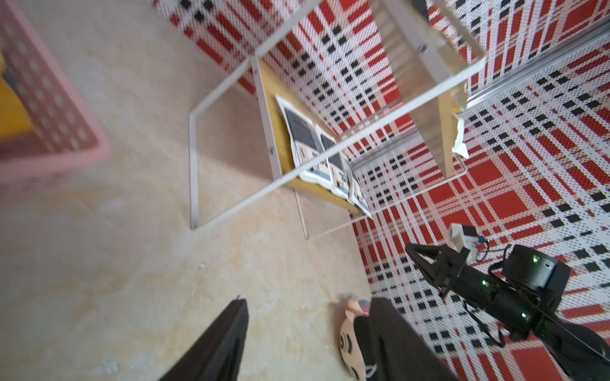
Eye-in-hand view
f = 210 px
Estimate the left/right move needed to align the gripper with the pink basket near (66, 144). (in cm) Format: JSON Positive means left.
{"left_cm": 21.2}
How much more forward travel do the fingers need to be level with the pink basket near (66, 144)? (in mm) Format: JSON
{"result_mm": 122}
